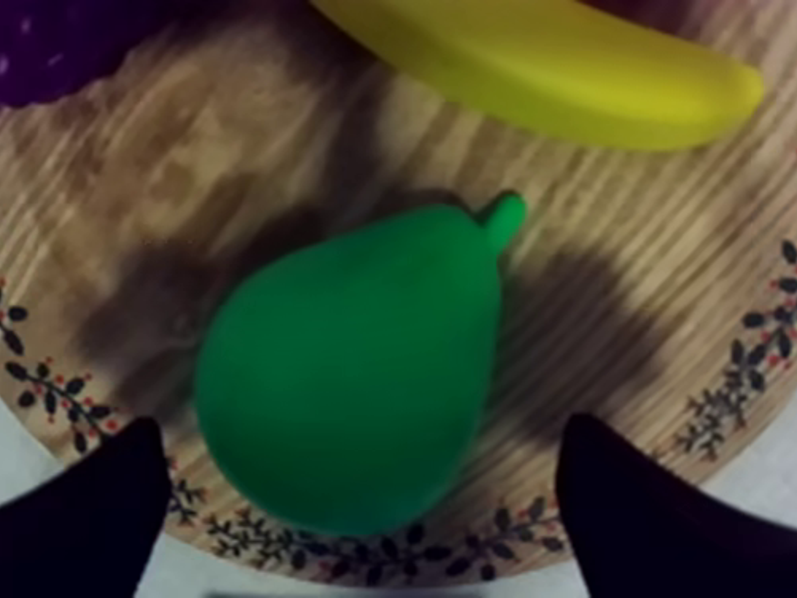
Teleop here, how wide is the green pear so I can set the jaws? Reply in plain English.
Looks like 6.1 cm.

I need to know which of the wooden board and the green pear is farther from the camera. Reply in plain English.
The more distant is the wooden board.

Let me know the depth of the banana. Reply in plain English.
The banana sits about 11.3 cm away.

